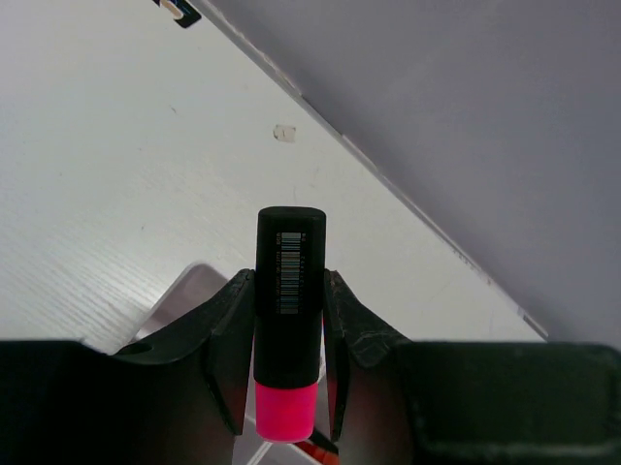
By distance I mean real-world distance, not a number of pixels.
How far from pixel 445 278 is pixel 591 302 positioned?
0.728 ft

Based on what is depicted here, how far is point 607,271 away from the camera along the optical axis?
0.481m

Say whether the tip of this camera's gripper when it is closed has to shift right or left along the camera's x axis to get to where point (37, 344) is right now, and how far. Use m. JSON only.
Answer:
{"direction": "left", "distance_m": 0.019}

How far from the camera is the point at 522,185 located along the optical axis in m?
0.450

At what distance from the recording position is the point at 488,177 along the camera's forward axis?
18.23 inches

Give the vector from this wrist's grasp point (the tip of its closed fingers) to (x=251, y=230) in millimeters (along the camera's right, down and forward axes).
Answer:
(-45, -23, 228)

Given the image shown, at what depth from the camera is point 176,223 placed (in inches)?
13.39

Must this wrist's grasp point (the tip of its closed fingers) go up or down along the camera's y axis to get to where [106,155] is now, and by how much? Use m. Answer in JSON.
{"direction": "up", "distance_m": 0.087}

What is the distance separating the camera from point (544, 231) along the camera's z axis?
48.0cm

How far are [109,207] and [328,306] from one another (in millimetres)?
273

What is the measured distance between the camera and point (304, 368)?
0.148 meters

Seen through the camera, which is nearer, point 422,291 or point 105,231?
point 105,231

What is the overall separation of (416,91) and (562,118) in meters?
0.148

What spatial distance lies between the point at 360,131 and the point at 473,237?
8.81 inches

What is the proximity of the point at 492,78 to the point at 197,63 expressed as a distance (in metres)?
0.306

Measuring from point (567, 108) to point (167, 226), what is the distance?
396 millimetres

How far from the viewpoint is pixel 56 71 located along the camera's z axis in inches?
12.87

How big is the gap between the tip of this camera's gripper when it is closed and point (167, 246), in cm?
21.2

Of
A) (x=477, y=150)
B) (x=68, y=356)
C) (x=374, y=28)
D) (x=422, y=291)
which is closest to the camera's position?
(x=68, y=356)

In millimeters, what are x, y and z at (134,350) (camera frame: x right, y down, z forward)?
(-32, 22, 72)

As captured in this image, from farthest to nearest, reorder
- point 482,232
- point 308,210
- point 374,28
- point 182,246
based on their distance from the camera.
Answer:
point 482,232, point 374,28, point 182,246, point 308,210

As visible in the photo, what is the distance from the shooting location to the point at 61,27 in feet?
1.119

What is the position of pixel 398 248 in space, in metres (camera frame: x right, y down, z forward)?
(0.118, 0.015, 0.473)

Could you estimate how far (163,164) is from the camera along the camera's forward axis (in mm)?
351

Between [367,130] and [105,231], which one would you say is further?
[367,130]

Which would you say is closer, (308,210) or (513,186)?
(308,210)

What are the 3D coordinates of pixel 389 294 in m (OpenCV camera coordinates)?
(0.100, 0.067, 0.443)
